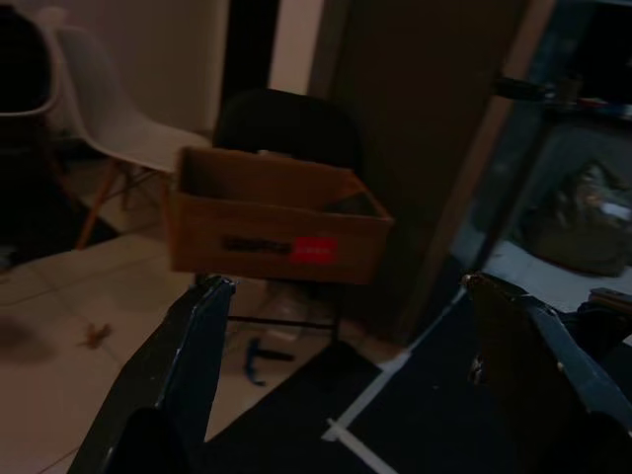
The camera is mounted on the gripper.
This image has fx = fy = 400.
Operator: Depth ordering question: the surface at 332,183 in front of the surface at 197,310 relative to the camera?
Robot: No.
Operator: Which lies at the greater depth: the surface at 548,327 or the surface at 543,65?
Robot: surface at 543,65
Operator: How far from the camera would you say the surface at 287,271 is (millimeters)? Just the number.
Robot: 925
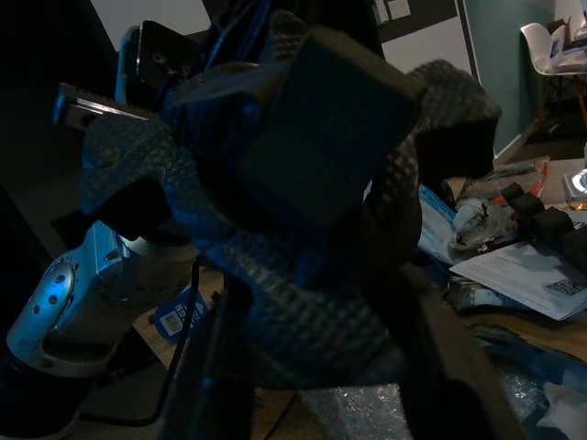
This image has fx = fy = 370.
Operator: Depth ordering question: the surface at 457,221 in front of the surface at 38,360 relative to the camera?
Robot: No.
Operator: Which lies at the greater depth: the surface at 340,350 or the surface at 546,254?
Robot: surface at 546,254
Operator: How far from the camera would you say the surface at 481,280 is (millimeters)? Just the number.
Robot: 357
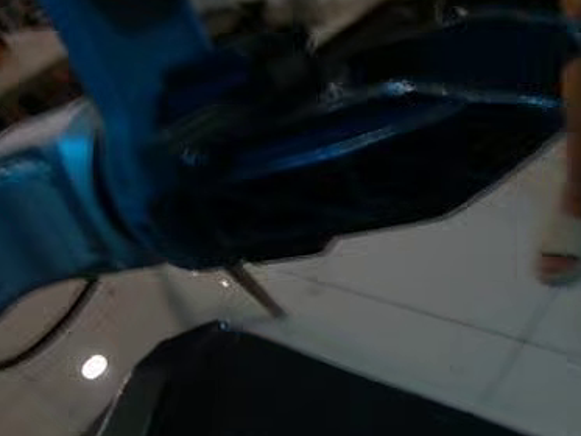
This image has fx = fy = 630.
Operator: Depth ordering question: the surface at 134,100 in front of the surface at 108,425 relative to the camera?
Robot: No.
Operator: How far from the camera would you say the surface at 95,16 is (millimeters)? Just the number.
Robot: 166
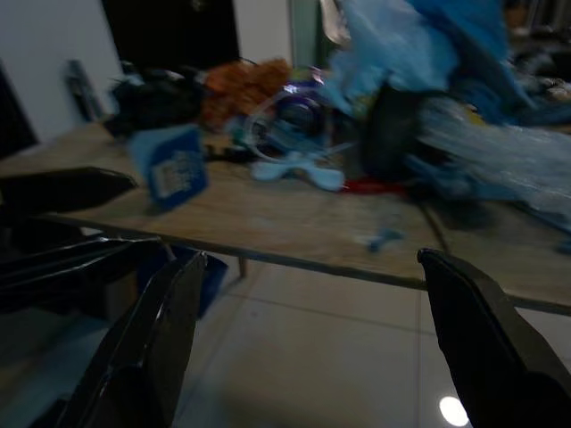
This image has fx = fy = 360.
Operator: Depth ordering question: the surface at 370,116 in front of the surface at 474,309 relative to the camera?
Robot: No.
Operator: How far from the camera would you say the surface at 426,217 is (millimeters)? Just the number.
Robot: 337
